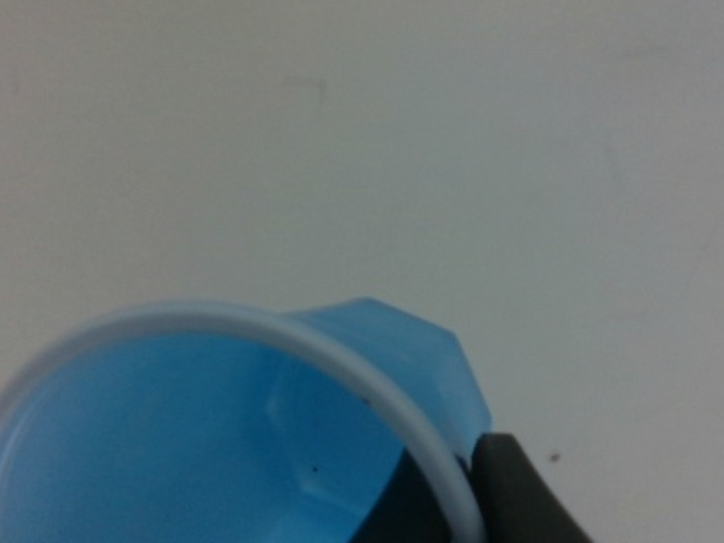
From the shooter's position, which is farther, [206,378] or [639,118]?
[639,118]

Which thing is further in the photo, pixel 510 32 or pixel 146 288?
pixel 146 288

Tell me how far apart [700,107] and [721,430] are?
10.5 cm

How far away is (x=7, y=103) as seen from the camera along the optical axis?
300mm

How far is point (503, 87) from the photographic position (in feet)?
0.875

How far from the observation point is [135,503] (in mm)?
164

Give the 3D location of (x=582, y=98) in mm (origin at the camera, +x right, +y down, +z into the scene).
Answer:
(73, -57, 262)

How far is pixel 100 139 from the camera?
0.294 meters

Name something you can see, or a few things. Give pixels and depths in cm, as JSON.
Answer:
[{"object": "cup", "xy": [204, 467], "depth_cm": 17.3}]

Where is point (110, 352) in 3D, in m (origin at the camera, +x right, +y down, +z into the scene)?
(-0.089, 0.029, 0.291)

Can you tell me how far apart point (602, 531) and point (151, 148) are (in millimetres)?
204

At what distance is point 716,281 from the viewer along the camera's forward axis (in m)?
0.255

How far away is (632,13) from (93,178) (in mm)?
194

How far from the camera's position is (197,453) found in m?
0.173

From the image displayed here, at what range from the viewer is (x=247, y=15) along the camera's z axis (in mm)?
283

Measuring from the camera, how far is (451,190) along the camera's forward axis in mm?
271

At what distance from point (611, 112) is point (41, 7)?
0.669 ft

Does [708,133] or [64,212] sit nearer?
[708,133]
